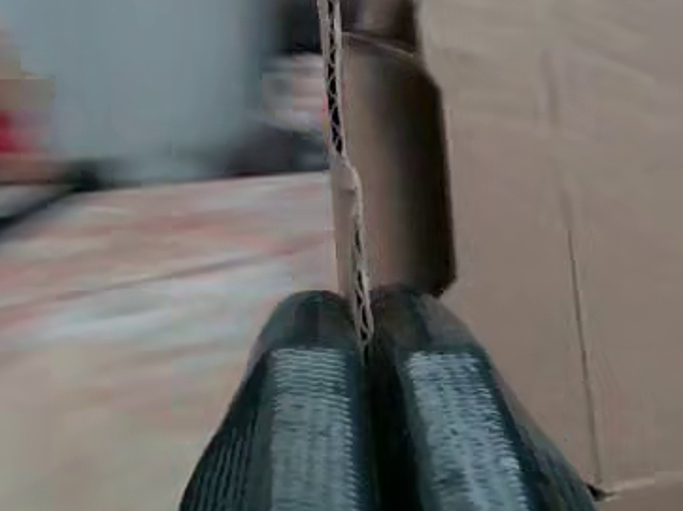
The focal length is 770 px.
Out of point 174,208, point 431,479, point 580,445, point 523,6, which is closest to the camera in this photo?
point 431,479

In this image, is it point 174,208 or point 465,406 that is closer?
point 465,406

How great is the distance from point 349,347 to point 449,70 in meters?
0.07

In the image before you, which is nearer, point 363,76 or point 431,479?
point 431,479

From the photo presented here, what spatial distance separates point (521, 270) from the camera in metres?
0.12

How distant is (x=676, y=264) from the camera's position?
0.14 meters

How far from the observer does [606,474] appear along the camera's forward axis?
0.12 meters

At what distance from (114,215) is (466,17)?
79.7 cm

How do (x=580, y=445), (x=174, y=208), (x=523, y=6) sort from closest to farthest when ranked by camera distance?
(x=580, y=445) → (x=523, y=6) → (x=174, y=208)

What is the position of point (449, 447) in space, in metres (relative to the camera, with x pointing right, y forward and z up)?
(0.009, 0.062, -0.015)

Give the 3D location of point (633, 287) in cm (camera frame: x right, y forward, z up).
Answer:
(5.1, 13.7, -0.6)

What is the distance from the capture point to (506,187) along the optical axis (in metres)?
0.13

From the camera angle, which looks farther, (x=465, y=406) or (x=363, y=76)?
(x=363, y=76)

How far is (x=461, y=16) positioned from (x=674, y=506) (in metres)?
0.09

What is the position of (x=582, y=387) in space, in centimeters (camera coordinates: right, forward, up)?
(3.8, 12.4, -2.1)

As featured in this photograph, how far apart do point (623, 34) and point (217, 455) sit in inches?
5.05

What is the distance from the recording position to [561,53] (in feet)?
0.47

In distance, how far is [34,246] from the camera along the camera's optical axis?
84.1cm

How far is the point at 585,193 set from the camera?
0.14 m

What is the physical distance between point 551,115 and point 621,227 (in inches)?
0.93

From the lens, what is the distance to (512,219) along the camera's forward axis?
126mm

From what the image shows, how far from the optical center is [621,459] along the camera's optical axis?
0.12m
